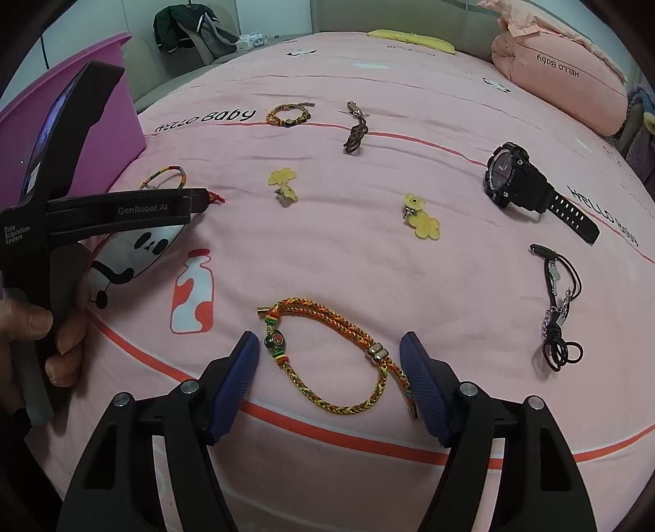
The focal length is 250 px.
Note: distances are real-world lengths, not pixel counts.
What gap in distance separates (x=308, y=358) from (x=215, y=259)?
0.079 meters

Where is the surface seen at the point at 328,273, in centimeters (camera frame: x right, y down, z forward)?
(0.0, -0.3, 12.8)

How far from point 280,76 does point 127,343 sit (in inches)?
19.32

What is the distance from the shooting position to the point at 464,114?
0.260 metres

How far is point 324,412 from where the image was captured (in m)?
0.094

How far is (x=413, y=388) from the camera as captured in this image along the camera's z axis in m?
0.091

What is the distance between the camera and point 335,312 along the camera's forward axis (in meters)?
0.117

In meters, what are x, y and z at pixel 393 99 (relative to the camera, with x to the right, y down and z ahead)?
(0.087, -0.245, 0.271)

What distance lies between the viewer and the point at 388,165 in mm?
179

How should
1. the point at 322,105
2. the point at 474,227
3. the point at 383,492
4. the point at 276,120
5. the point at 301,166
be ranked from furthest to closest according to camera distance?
the point at 322,105 → the point at 276,120 → the point at 301,166 → the point at 474,227 → the point at 383,492

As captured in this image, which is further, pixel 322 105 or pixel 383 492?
pixel 322 105

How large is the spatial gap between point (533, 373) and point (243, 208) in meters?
0.201

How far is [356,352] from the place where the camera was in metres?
0.107

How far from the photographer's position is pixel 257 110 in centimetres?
25.4

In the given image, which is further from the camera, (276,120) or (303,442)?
(276,120)

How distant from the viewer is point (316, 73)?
0.356 metres

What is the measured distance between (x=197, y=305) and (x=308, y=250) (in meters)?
0.068
